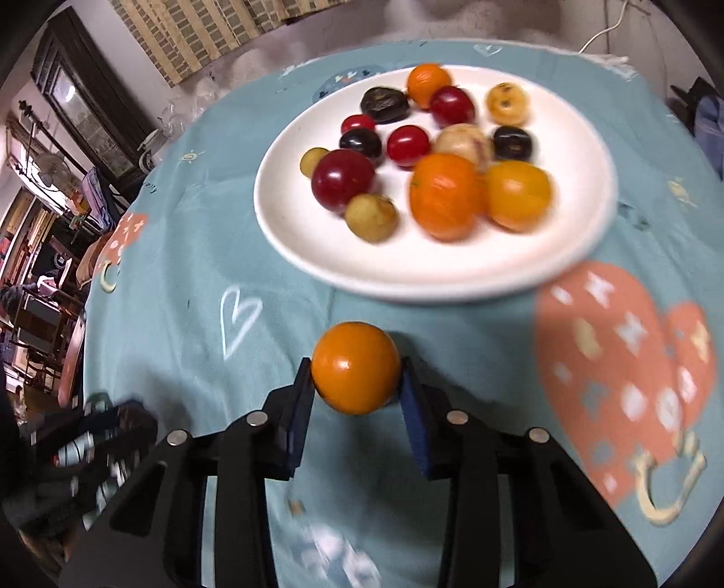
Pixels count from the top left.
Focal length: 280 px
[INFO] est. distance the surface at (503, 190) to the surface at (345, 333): 4 inches
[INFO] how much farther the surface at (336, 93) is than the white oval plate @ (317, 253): 3 inches
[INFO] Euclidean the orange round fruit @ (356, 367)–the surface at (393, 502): 3 inches
